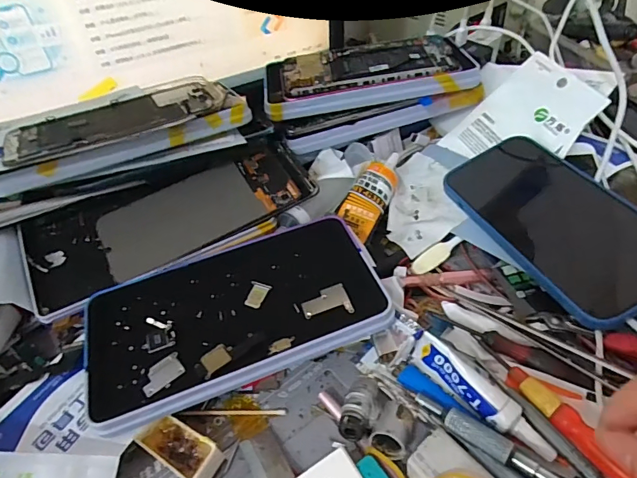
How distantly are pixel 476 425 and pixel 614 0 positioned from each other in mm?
598

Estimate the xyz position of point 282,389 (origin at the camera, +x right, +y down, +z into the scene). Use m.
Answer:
(-0.023, 0.097, 0.274)

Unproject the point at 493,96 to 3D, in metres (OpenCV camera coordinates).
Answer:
(0.156, -0.127, 0.381)

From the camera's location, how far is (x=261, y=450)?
0.799ft

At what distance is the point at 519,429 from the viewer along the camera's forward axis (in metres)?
0.23

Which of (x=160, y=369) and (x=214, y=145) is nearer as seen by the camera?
(x=160, y=369)

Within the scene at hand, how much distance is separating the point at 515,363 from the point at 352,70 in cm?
27.7

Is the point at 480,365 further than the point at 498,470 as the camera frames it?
Yes

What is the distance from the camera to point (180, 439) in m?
0.24

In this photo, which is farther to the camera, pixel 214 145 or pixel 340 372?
pixel 214 145

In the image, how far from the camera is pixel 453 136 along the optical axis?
0.39 metres

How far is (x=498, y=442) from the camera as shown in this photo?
21.9cm

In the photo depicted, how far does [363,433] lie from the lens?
0.23 meters

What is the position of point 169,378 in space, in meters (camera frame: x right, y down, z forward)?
(-0.088, 0.083, 0.253)

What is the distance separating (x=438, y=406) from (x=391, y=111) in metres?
0.25

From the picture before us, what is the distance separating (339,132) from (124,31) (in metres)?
0.20

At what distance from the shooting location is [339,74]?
0.39 metres

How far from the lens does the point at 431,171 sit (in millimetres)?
380

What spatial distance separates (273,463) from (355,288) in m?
0.11

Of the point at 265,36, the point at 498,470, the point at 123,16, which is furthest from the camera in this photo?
the point at 265,36

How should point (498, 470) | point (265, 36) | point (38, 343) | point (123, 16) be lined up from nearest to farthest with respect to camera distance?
point (498, 470), point (38, 343), point (123, 16), point (265, 36)

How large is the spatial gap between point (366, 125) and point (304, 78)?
0.231 feet

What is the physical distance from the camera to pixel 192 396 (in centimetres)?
24.2
